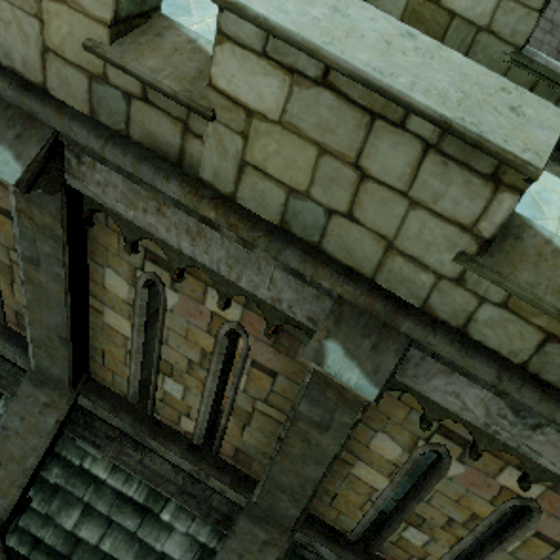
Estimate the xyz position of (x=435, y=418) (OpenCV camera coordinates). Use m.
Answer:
(1.39, 1.22, 5.20)

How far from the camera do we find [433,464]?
19.7ft

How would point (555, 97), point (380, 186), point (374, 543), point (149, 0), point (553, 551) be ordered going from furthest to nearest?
point (374, 543) > point (555, 97) > point (553, 551) > point (149, 0) > point (380, 186)

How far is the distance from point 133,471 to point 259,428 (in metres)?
2.47

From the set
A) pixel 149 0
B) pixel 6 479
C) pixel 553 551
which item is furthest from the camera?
pixel 6 479

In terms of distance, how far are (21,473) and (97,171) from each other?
4.73 m

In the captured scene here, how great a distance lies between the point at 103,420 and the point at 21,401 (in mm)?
1077

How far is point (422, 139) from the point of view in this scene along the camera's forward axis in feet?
11.6

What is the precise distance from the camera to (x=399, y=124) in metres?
3.56

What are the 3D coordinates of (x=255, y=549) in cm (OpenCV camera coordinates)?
(-23, 324, 751)

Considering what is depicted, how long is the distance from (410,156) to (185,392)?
4528 millimetres

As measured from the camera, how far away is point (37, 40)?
15.7 ft

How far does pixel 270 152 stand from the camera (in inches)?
166

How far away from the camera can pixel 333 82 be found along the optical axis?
3639 mm

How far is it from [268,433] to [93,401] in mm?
2483

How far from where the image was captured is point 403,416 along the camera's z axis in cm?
554

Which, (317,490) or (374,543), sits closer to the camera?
(317,490)

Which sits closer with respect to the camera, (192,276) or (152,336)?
(192,276)

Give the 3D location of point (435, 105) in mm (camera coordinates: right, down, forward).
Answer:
(906, -1002, 3373)

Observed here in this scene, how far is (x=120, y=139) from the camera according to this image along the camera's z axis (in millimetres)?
4857

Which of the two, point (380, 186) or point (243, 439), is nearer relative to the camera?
point (380, 186)

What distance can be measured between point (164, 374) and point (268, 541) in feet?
7.82

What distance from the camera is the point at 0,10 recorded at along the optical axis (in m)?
4.79
